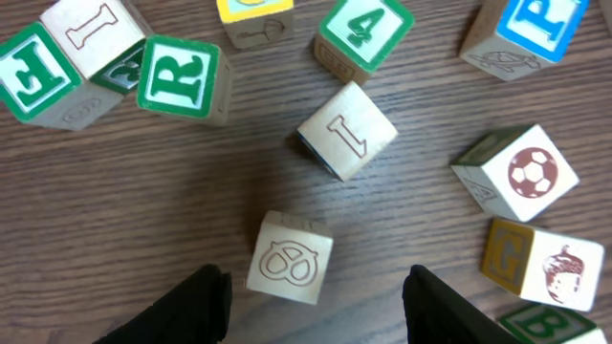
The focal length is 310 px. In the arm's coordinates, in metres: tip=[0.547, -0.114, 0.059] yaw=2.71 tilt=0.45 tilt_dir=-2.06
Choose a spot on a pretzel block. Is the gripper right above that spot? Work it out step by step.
Pretzel block: pixel (290, 258)
Spot straight below the gripper: (302, 255)
Offset right in the picture ≈ -0.005 m
Offset up in the picture ≈ -0.001 m
Picture right, in the arm's axes = (cos(yaw), sin(yaw)) = (cos(2.71), sin(2.71)) = (-0.908, 0.418)
Picture up, in the arm's axes = (-sin(yaw), cos(yaw)) = (-0.418, -0.908)
Move = offset right × picture right + offset up × picture up = -0.005 × (-0.908, 0.418) + (-0.001) × (-0.418, -0.908) = (0.005, -0.001) m
Goal = tip + move = (0.547, -0.114) + (0.005, -0.001) = (0.552, -0.115) m
Length of the move = √(0.005² + (-0.001)²) = 0.005 m
Lined up (within 0.02 m)? 0.005 < 0.02, so yes
